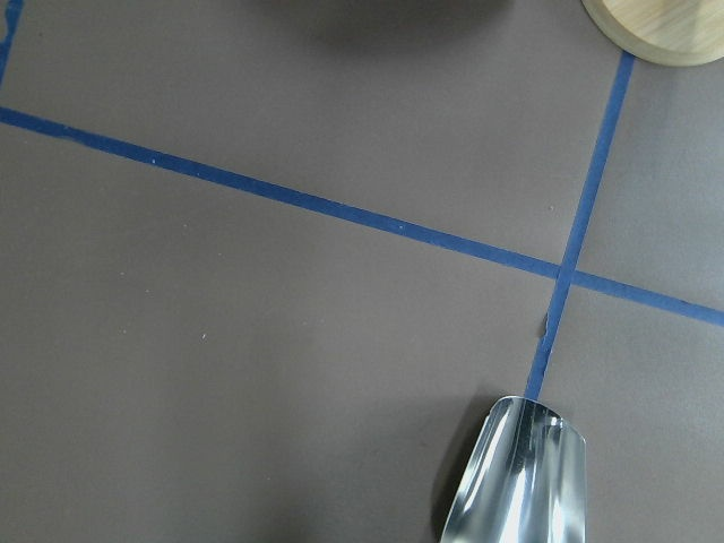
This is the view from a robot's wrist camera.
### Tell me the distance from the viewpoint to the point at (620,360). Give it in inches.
14.3 in.

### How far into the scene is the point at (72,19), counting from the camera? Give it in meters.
0.340 m.

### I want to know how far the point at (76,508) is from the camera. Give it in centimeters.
34.6 cm.

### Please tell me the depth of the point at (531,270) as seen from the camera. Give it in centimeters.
36.0 cm.

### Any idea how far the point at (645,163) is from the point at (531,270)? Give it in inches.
4.3 in.

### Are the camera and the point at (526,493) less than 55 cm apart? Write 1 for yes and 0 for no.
1

